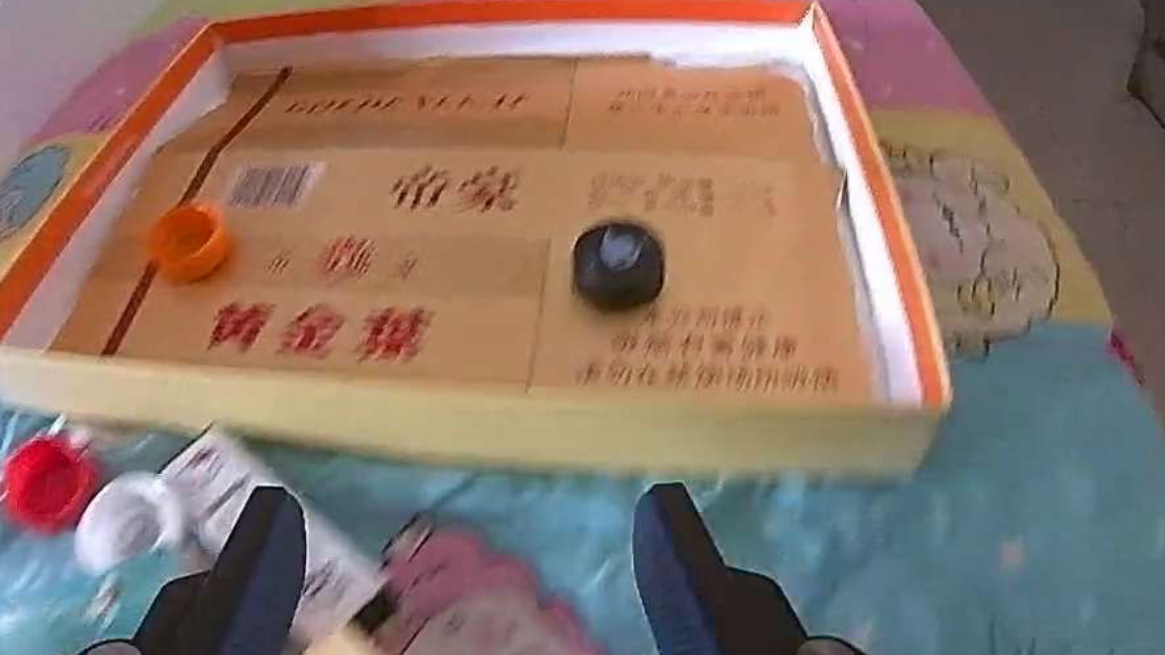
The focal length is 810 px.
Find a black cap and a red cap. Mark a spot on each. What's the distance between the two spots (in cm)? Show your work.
Black cap: at (619, 268), depth ~ 24.4 cm
Red cap: at (45, 478), depth ~ 22.3 cm
Difference across the image ~ 19.0 cm
Depth difference = 24.4 - 22.3 = 2.1 cm
Total distance = sqrt(difference across the image**2 + depth difference**2) = sqrt(19.0**2 + 2.1**2) = 19.1 cm
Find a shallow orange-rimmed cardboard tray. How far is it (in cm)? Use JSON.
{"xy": [459, 423], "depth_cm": 20.2}
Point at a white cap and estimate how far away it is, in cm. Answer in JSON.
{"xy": [126, 521], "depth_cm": 20.5}
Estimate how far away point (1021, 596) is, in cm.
16.1
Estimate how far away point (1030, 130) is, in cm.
113.5
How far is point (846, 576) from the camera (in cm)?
17.7
